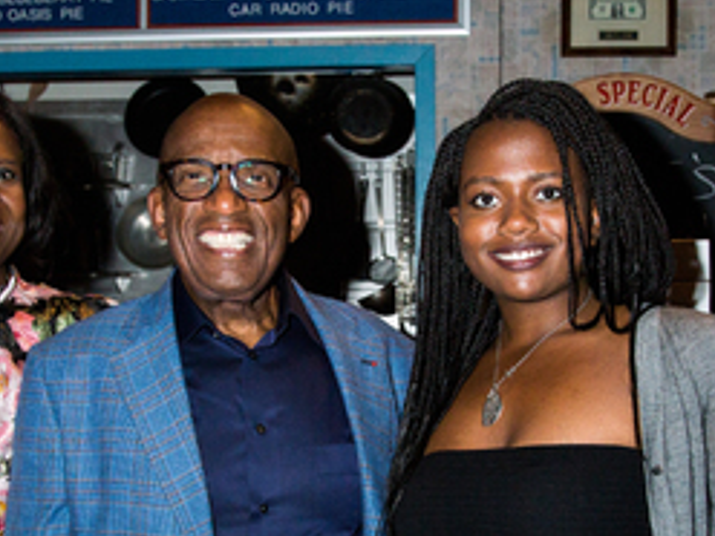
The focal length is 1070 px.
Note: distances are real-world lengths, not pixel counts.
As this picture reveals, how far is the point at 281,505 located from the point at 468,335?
17.7 inches

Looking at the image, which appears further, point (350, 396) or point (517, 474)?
point (350, 396)

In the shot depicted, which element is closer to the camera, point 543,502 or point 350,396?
point 543,502

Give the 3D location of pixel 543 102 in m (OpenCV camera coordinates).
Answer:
(0.30, -0.26, 1.74)

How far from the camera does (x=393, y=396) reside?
1926 mm

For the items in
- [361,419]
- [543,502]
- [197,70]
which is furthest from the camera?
[197,70]

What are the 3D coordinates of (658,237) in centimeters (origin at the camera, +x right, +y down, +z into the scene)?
(49, -5, 175)

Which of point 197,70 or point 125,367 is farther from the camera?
point 197,70

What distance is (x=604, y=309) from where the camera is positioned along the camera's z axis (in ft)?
5.58

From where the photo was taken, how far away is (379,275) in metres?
4.06

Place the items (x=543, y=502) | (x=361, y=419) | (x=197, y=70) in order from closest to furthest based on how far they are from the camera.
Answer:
(x=543, y=502) < (x=361, y=419) < (x=197, y=70)

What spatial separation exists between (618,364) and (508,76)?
2139mm

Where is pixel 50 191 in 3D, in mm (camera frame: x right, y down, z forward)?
(-641, -156, 2232)

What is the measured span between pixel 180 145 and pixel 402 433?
628 mm

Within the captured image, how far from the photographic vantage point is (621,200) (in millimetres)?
1732

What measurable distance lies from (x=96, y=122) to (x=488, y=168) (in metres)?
3.20

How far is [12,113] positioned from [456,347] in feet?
3.40

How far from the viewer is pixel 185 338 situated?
6.03 ft

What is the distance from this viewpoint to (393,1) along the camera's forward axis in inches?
140

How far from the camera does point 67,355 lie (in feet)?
5.66

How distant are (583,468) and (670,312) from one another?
285mm

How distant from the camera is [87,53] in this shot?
3.58m

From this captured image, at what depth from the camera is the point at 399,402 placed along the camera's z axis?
1.94 metres
